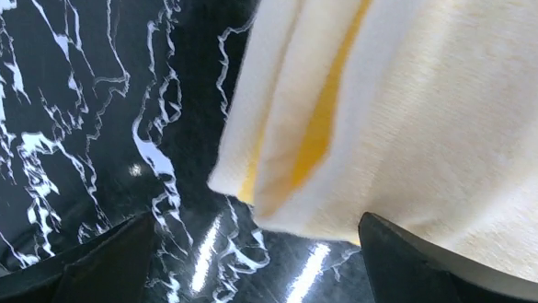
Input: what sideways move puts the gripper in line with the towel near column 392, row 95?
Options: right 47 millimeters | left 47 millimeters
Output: right 47 millimeters
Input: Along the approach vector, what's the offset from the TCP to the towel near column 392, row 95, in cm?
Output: 1.8 centimeters
